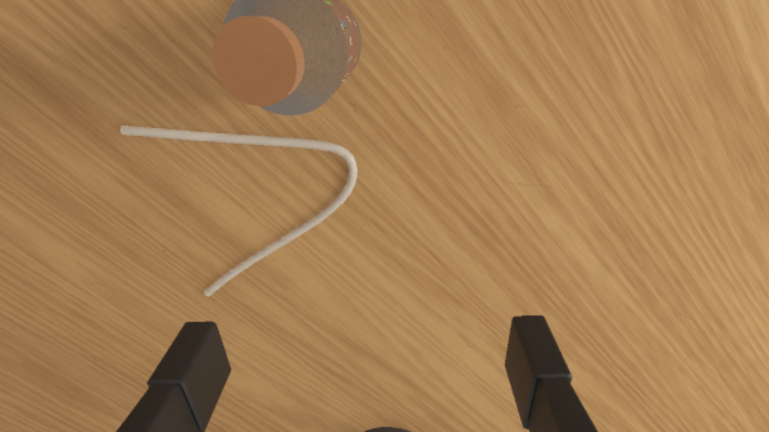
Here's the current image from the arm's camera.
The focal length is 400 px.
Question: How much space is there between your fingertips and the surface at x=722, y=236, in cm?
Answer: 33.6cm

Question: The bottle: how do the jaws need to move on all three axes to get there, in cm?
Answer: 3.2cm to the left, 6.4cm up, 7.5cm forward

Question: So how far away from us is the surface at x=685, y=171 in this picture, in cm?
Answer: 29.1cm

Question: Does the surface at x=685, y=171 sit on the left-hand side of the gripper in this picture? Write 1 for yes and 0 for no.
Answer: 0

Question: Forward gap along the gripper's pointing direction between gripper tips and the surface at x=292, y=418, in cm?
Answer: 19.1cm

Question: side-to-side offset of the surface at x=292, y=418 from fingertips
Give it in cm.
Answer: 9.9cm to the left

